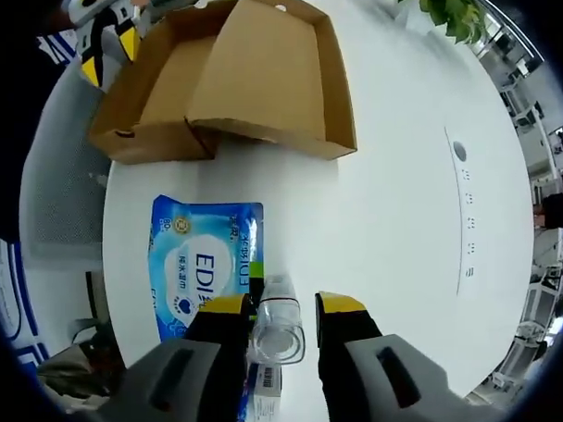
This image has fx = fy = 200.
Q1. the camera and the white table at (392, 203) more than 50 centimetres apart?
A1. No

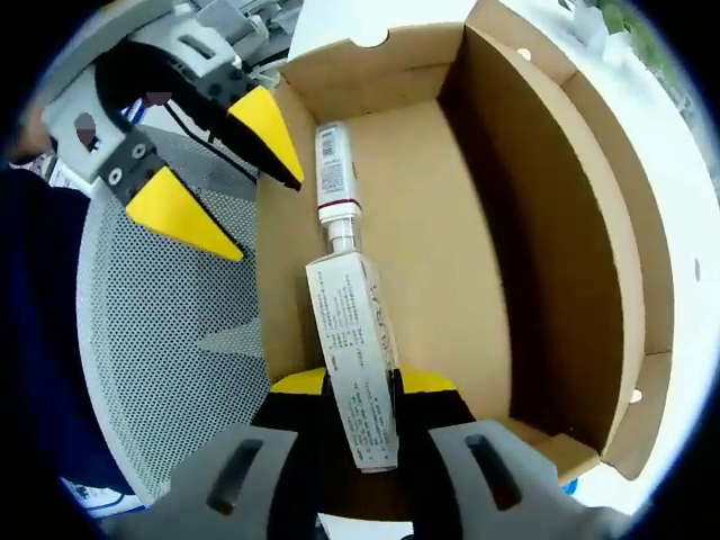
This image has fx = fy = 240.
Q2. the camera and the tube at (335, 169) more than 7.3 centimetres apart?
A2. Yes

